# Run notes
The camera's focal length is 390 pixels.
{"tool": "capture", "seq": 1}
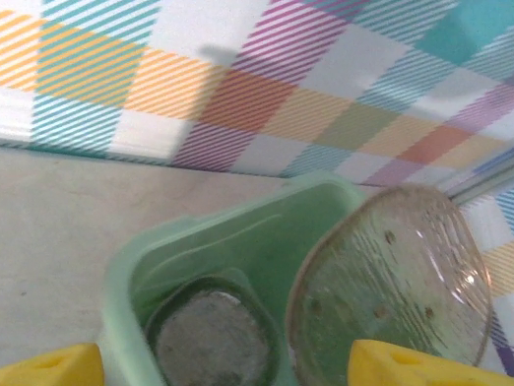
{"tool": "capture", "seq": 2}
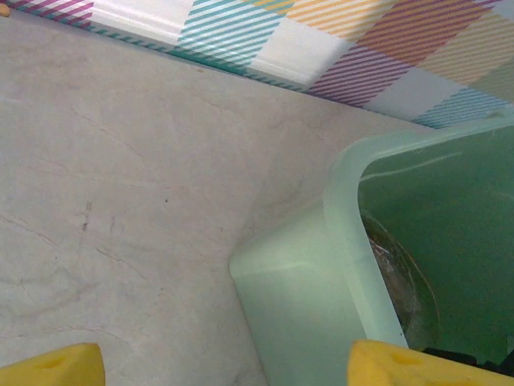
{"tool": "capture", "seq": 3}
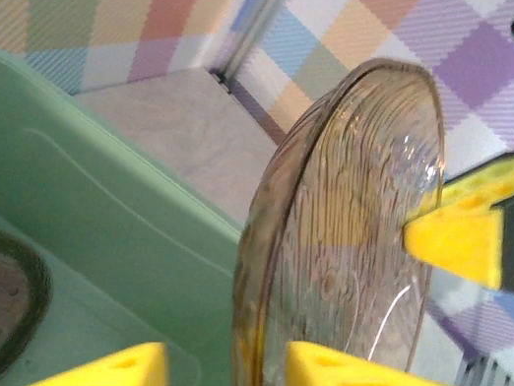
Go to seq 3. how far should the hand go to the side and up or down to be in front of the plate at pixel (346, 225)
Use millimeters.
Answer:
50 to the right, then 0 up
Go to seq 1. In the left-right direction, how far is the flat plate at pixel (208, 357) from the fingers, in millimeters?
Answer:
14 to the left
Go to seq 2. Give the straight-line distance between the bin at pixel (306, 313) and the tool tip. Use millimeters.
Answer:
161
